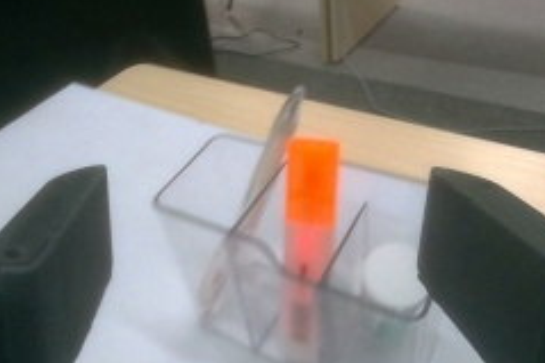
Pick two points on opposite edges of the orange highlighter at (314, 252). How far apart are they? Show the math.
Real span ≈ 2.1 cm
Edges: (286, 251), (331, 253)
Span in the image = sqrt((331 - 286)^2 + (253 - 251)^2) = 45 px
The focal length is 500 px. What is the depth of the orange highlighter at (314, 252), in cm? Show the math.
Distance from the camera = focal length * real span / span in the image = 500 * 2.1 / 45 = 23.3 cm
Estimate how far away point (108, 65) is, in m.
1.43
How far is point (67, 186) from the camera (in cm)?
8.8
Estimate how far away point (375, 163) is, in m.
0.42
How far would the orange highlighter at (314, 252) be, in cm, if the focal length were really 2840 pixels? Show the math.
Distance from the camera = focal length * real span / span in the image = 2840 * 2.1 / 45 = 132.5 cm
